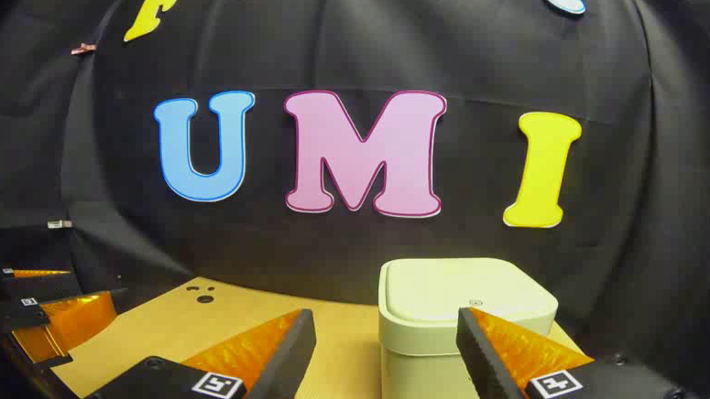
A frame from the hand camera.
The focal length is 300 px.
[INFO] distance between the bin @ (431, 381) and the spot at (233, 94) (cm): 73.3
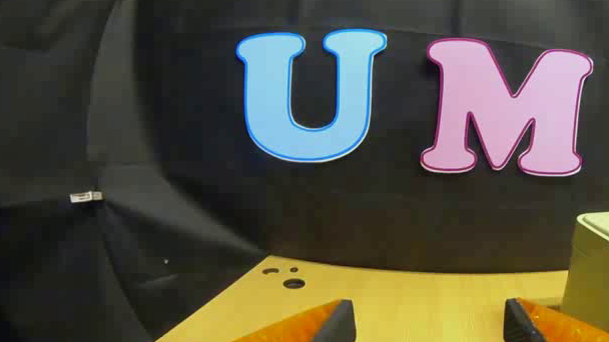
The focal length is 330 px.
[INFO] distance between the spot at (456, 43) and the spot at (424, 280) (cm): 62.3
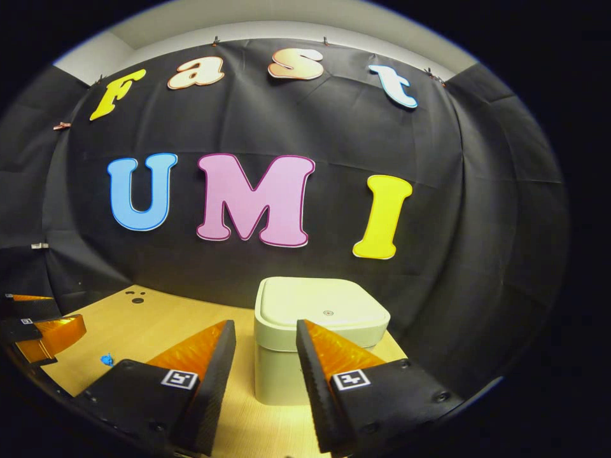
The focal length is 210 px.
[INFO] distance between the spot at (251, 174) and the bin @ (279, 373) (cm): 55.1
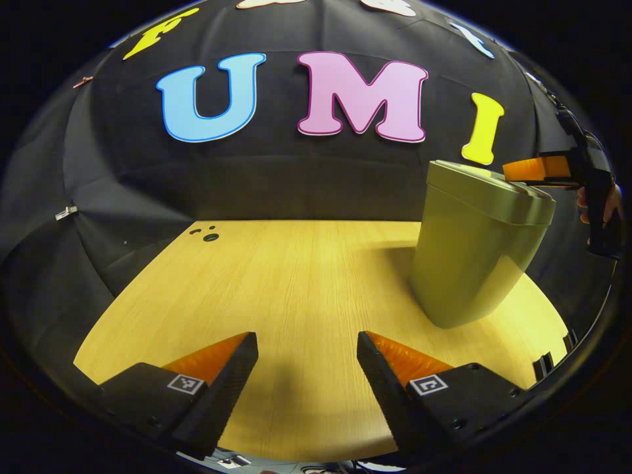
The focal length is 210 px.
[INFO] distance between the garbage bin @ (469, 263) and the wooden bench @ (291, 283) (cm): 34.0
